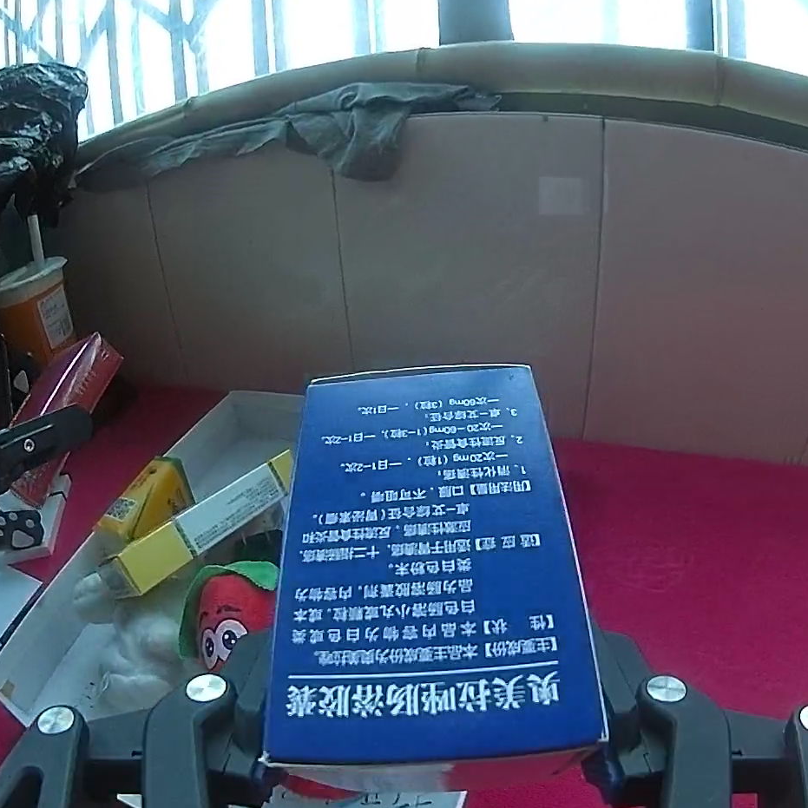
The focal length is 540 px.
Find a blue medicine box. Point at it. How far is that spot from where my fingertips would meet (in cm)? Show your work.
Where the fingertips would meet: pixel (437, 595), depth ≈ 12.9 cm
Blue medicine box: pixel (434, 660), depth ≈ 7.3 cm
Forward = object depth - fingertip depth = 7.3 - 12.9 = -5.6 cm
Right of the fingertips ≈ -0.1 cm
Down from the fingertips ≈ -0.6 cm
Distance = √(forward² + right² + down²) = √((-5.6)² + (-0.1)² + (-0.6)²) = 5.6 cm
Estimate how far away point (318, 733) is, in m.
0.067
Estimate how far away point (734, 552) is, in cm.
31.2
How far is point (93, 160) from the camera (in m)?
0.399
